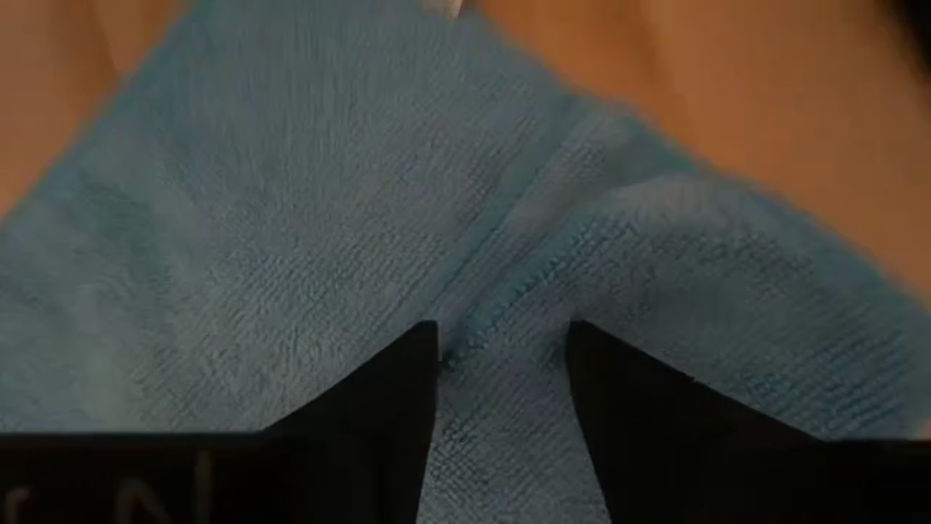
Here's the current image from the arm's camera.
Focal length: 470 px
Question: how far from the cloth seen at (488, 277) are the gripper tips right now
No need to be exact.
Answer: Approximately 0.02 metres

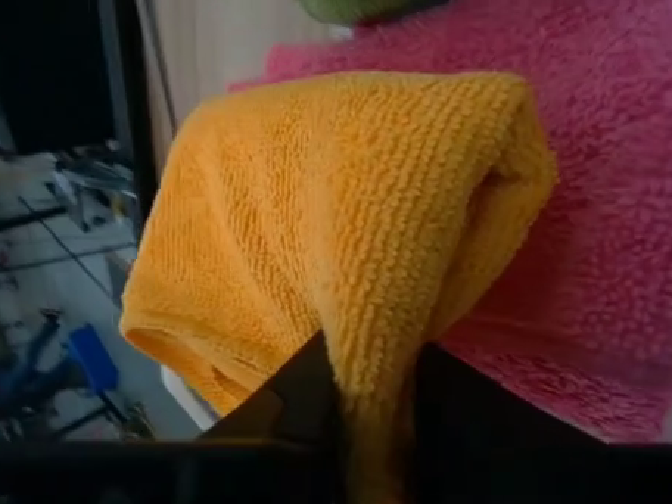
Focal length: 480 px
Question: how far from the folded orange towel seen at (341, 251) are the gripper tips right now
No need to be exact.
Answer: Approximately 0.03 metres

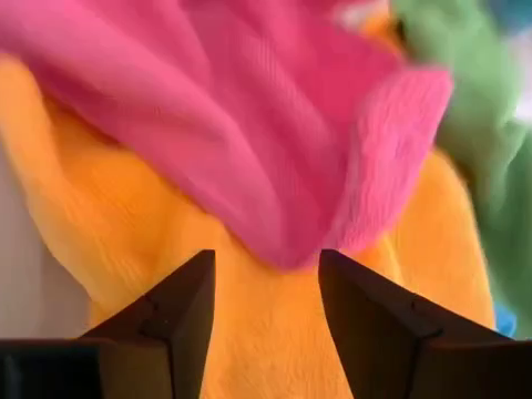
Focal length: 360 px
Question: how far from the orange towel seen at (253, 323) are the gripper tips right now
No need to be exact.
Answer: Approximately 0.03 metres

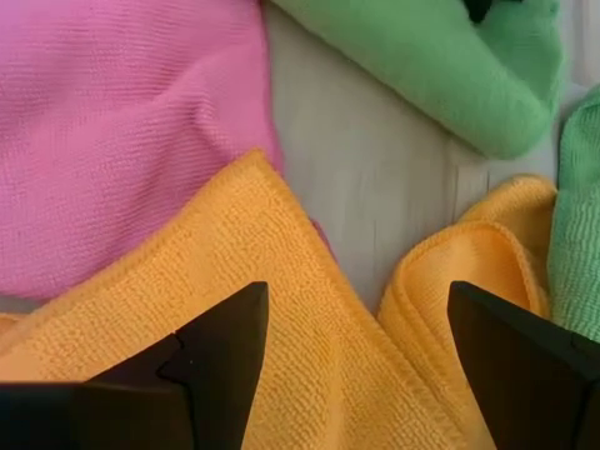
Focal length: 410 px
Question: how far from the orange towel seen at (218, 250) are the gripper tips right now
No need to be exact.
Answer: Approximately 0.06 metres

